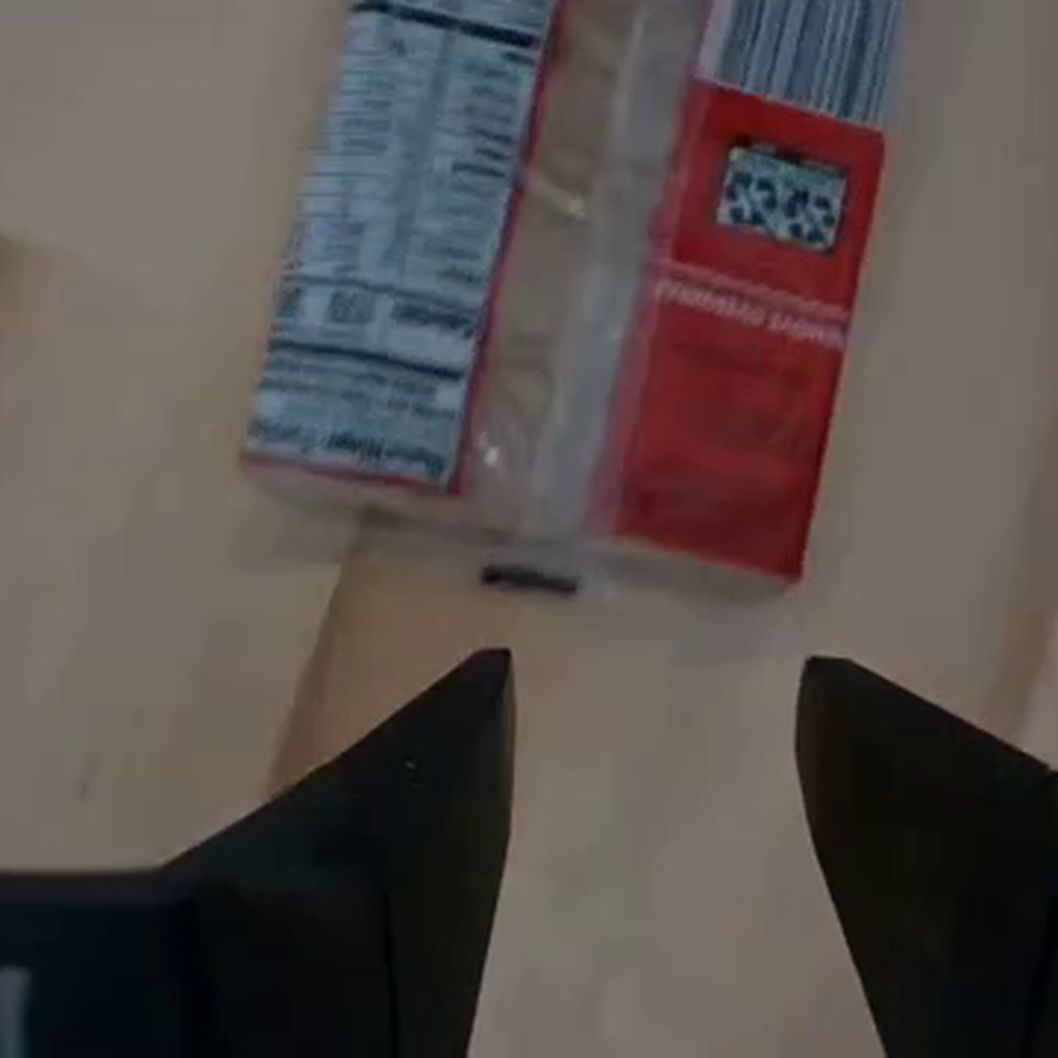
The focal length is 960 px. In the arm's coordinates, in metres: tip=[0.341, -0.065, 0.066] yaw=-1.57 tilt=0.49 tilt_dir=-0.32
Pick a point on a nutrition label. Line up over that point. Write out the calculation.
Nutrition label: pixel (383, 310)
Going straight down, the gripper lands at: (572, 683)
Offset right in the picture ≈ -0.036 m
Offset up in the picture ≈ 0.064 m
Picture right, in the arm's axes = (cos(yaw), sin(yaw)) = (cos(-1.57), sin(-1.57)) = (0.001, -1.000)
Picture up, in the arm's axes = (-sin(yaw), cos(yaw)) = (1.000, 0.001)
Move = offset right × picture right + offset up × picture up = -0.036 × (0.001, -1.000) + 0.064 × (1.000, 0.001) = (0.064, 0.036) m
Target = tip + move = (0.341, -0.065) + (0.064, 0.036) = (0.405, -0.029) m
Distance to move = √(0.064² + 0.036²) = 0.073 m
Already lined up (within 0.02 m)? 0.073 ≥ 0.02, so no
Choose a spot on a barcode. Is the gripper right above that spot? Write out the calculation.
Barcode: pixel (800, 54)
Going straight down, the gripper lands at: (572, 683)
Offset right in the picture ≈ 0.039 m
Offset up in the picture ≈ 0.117 m
Picture right, in the arm's axes = (cos(yaw), sin(yaw)) = (cos(-1.57), sin(-1.57)) = (0.001, -1.000)
Picture up, in the arm's axes = (-sin(yaw), cos(yaw)) = (1.000, 0.001)
Move = offset right × picture right + offset up × picture up = 0.039 × (0.001, -1.000) + 0.117 × (1.000, 0.001) = (0.117, -0.039) m
Target = tip + move = (0.341, -0.065) + (0.117, -0.039) = (0.458, -0.104) m
Distance to move = √(0.117² + (-0.039)²) = 0.123 m
Lined up (within 0.02 m)? 0.123 ≥ 0.02, so no
